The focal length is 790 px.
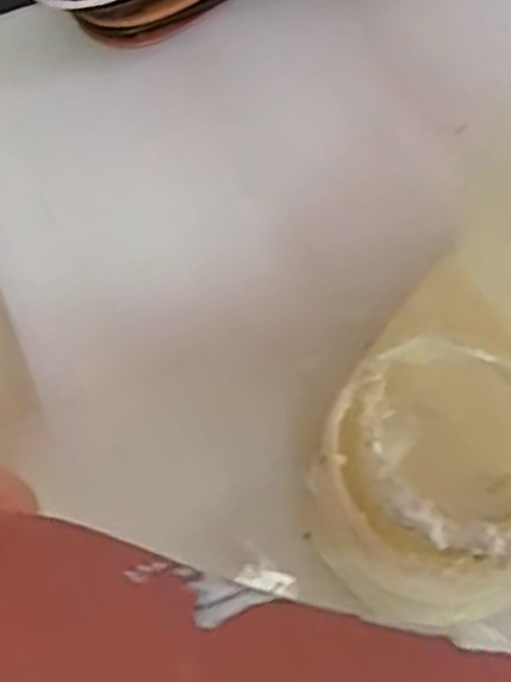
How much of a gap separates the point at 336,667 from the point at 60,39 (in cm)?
26.9

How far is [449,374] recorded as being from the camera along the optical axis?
9.99 inches

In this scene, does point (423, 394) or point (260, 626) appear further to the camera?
point (423, 394)

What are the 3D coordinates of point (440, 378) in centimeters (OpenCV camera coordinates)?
(5.9, 1.1, 25.4)

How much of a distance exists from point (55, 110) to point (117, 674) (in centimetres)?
22.1

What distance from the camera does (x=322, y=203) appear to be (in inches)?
12.23

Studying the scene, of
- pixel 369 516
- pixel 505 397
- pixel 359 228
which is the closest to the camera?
pixel 369 516

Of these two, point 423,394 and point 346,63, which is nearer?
point 423,394

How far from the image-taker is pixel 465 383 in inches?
9.95

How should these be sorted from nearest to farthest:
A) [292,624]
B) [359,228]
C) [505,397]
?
1. [292,624]
2. [505,397]
3. [359,228]

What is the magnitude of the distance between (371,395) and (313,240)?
88 mm

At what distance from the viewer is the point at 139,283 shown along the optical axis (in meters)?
0.310

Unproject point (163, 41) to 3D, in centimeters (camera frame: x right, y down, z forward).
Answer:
(-4.1, -13.2, 33.5)

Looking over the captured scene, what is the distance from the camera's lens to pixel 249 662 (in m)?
0.199

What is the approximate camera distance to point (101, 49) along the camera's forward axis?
1.093ft

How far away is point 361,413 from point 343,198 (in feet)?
0.350

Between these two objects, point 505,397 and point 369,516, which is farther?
point 505,397

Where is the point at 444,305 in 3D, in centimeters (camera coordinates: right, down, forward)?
(6.1, -1.2, 25.5)

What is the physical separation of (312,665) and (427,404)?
0.088 meters

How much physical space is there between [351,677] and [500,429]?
0.091 metres

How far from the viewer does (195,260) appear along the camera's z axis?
311 mm

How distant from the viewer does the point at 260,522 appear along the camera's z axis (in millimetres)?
274

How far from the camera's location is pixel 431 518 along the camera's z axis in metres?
0.226
